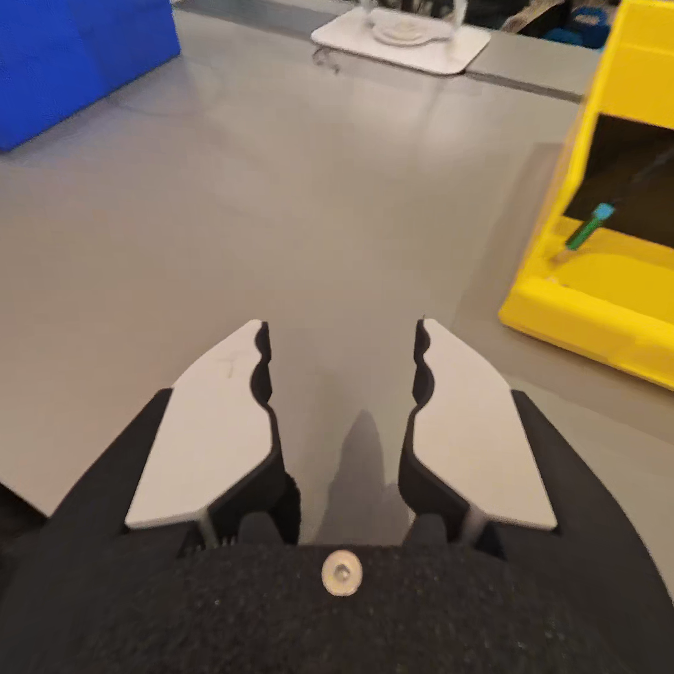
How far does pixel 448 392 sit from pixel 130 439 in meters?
0.078

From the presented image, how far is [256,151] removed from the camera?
1.095ft

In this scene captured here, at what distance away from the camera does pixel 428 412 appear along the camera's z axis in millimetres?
81

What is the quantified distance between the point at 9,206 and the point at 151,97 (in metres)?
0.206

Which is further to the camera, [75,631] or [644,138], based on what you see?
[644,138]

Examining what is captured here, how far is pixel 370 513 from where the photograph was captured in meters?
0.160

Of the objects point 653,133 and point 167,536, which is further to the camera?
point 653,133

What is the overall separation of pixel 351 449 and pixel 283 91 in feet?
1.388

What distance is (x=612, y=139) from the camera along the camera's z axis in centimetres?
22.2

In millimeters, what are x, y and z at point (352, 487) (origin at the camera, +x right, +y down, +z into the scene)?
(9, 79, 167)

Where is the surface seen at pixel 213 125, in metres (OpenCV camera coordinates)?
(-0.130, -0.222, 0.358)

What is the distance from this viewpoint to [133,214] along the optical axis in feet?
0.927

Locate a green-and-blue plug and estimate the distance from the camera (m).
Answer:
(589, 227), 0.223 m

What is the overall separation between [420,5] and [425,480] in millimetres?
3136

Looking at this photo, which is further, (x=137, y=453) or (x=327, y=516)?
(x=327, y=516)

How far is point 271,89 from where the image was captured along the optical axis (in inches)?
15.88

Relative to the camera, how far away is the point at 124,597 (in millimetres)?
49

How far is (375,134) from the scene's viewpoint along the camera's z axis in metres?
0.351

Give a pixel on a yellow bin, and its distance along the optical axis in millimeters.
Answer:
(631, 319), 161 millimeters
